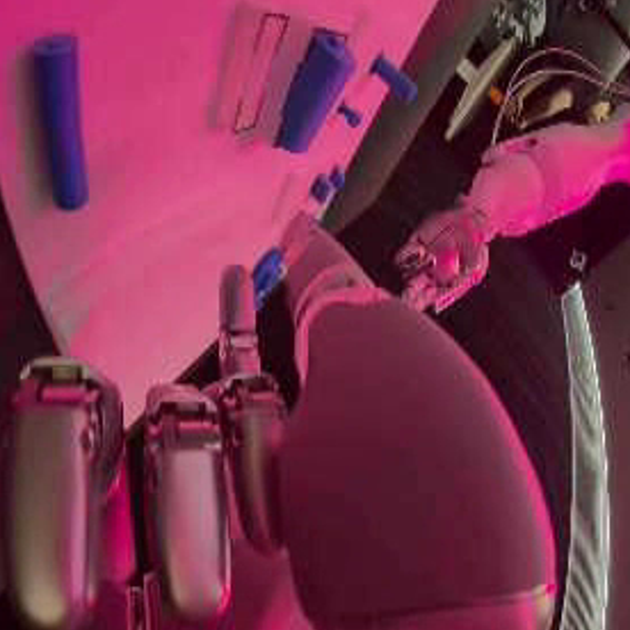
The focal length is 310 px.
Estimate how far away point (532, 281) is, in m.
1.99
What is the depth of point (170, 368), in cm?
32.8
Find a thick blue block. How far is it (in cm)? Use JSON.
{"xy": [325, 69], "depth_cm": 13.8}
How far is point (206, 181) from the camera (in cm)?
17.6
